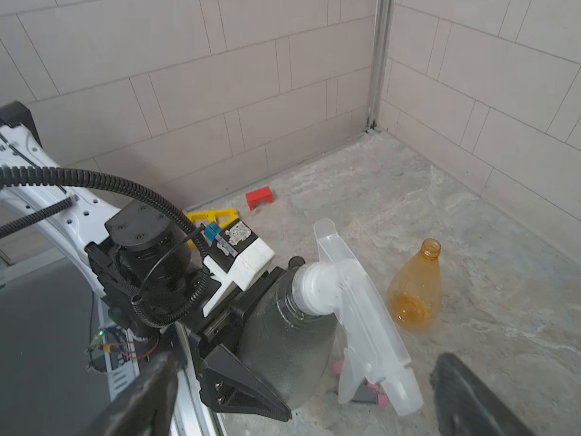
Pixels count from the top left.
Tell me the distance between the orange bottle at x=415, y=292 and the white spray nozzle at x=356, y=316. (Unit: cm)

39.0 centimetres or so.

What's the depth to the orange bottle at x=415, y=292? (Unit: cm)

Maybe 52.6 centimetres.

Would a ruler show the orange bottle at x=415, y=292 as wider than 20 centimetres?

No.

